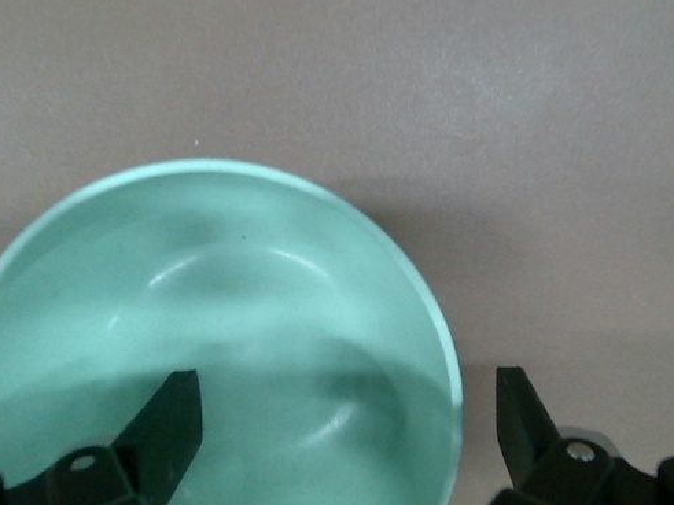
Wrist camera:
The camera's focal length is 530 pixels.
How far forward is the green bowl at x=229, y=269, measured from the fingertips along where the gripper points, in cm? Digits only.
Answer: 1.8
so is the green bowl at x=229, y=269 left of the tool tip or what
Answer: Yes
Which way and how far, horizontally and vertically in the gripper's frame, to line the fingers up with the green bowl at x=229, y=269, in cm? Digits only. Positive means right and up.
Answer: (-4.0, 3.1)
